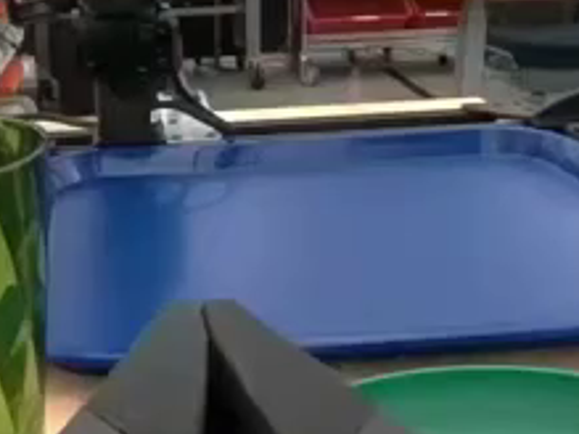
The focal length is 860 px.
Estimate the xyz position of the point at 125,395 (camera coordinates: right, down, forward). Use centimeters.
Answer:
(-1.5, 1.6, 7.7)

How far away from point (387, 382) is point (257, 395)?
302mm

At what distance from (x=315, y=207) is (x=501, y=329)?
0.738ft

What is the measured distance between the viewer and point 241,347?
3.59 inches

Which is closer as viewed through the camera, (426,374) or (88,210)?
(426,374)

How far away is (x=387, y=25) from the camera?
426.5 cm

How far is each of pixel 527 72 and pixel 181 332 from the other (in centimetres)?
329.2

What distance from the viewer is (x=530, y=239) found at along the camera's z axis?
594 mm

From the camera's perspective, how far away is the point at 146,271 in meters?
0.54

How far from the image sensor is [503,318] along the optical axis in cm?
49.3

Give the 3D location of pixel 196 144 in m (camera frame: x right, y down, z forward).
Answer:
(-0.079, -0.061, 0.719)

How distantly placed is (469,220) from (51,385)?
0.33 m

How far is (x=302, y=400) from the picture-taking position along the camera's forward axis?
0.08 m

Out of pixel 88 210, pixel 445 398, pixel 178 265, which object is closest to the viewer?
pixel 445 398

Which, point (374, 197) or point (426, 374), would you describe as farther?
point (374, 197)

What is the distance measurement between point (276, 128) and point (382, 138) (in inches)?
4.25

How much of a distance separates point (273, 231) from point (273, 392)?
0.52 m

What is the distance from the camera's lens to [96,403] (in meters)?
0.07

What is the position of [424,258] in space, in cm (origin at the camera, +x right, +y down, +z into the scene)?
(8.0, 2.5, 56.3)

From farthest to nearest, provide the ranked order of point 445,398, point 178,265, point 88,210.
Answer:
point 88,210
point 178,265
point 445,398

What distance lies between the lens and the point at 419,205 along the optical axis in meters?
0.65

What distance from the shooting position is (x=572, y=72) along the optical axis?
3293mm
